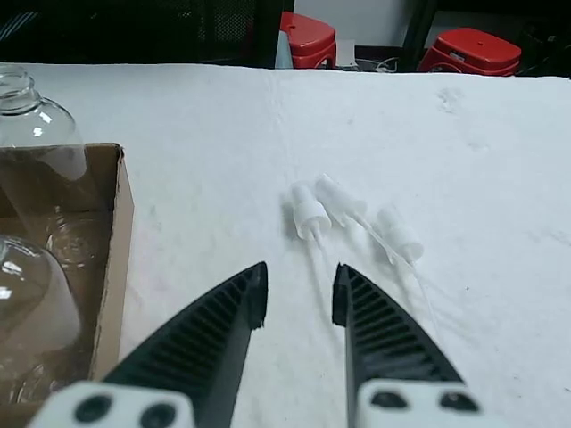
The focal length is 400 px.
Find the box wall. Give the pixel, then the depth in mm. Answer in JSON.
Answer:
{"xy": [111, 267], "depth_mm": 218}

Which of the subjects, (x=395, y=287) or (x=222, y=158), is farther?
(x=222, y=158)

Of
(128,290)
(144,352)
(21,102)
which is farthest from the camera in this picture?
(128,290)

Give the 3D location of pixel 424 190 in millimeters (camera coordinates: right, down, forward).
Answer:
(129, -16, 365)

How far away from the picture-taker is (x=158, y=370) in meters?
0.085

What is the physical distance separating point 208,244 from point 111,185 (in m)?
0.078

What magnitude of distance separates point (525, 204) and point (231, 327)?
0.349 meters

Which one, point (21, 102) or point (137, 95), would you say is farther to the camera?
point (137, 95)

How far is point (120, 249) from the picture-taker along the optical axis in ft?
0.819

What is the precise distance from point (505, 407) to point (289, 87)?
369 millimetres

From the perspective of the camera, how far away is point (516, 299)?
11.38 inches

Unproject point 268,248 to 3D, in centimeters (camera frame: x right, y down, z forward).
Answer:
(-0.9, 3.0, 30.2)

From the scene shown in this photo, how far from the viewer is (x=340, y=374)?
24.0 cm

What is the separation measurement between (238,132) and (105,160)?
0.164 meters

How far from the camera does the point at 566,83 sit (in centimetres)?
53.8

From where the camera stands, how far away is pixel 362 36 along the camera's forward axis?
1531 millimetres

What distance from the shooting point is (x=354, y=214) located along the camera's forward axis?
0.324 metres

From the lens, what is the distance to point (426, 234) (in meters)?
0.327
